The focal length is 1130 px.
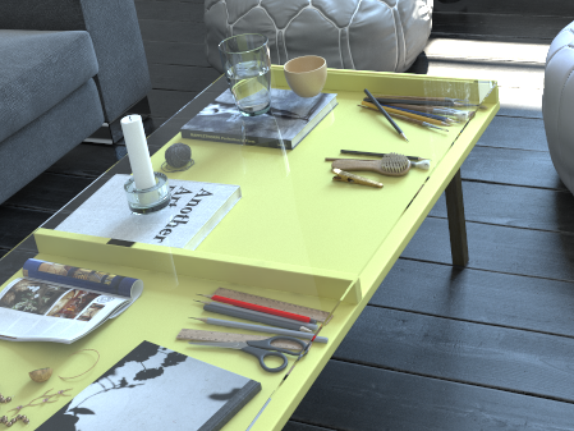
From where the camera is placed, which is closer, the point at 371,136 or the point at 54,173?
the point at 54,173

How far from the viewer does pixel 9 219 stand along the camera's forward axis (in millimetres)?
2870

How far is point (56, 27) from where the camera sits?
298cm

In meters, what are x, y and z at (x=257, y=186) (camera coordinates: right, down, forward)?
(-0.30, -0.31, 11.84)

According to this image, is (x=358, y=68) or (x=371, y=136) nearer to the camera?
(x=358, y=68)

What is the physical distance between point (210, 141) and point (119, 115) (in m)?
9.06

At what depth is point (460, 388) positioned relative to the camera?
2053 millimetres

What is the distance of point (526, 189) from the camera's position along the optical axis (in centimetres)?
260

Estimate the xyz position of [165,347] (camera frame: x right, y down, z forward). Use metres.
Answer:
(-1.19, 1.29, 11.52)

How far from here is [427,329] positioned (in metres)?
2.21

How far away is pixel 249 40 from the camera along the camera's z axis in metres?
2.22

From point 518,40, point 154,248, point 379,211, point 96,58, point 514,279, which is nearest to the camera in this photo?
point 514,279

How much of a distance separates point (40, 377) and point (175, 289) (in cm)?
156

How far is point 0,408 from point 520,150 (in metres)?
9.61

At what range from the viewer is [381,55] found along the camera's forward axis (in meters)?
3.08

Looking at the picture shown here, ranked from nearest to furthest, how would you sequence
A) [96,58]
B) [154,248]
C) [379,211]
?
1. [96,58]
2. [154,248]
3. [379,211]

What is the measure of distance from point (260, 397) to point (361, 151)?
2.61 metres

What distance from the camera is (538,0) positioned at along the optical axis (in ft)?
11.9

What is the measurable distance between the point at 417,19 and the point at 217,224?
28.9 ft

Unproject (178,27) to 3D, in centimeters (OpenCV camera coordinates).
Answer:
(-38, -65, 389)

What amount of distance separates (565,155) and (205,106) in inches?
420

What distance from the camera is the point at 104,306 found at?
11.8m

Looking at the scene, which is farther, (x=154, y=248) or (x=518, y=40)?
(x=154, y=248)
